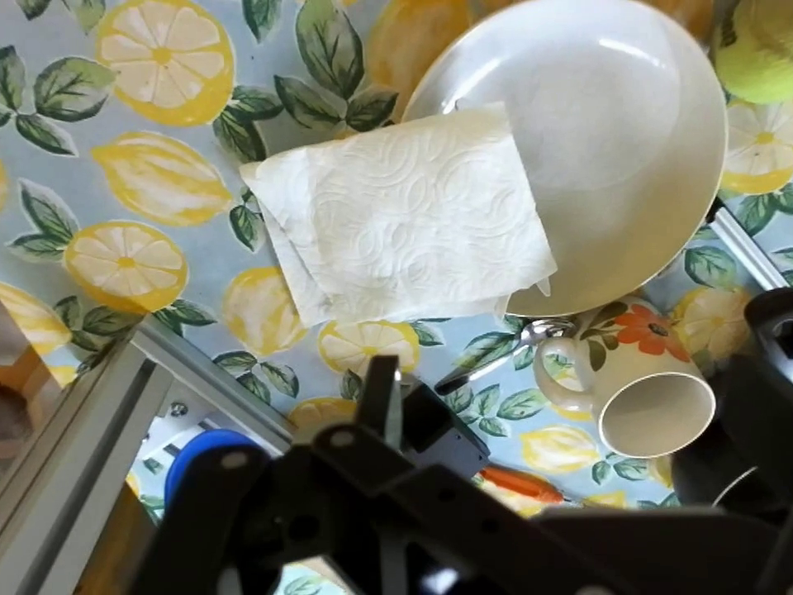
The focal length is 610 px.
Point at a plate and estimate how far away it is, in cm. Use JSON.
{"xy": [597, 71], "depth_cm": 38.7}
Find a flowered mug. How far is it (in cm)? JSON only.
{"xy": [630, 378], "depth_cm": 40.7}
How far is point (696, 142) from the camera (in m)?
0.400
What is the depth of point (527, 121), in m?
0.400
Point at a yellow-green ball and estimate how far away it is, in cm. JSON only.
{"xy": [776, 34], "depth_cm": 35.3}
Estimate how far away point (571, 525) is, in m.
0.093
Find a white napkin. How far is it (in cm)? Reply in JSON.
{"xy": [435, 174], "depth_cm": 37.2}
